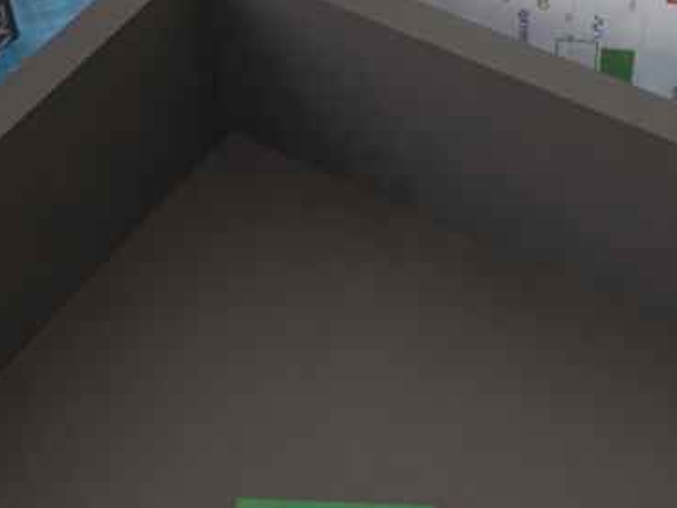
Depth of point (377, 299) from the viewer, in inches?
18.2
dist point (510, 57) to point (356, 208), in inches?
3.4
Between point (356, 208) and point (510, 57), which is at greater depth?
point (356, 208)
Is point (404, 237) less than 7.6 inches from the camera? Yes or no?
No
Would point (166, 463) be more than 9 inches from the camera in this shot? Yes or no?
Yes
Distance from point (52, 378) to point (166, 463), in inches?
1.7
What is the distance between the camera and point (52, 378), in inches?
17.8
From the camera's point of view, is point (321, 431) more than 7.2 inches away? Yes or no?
Yes
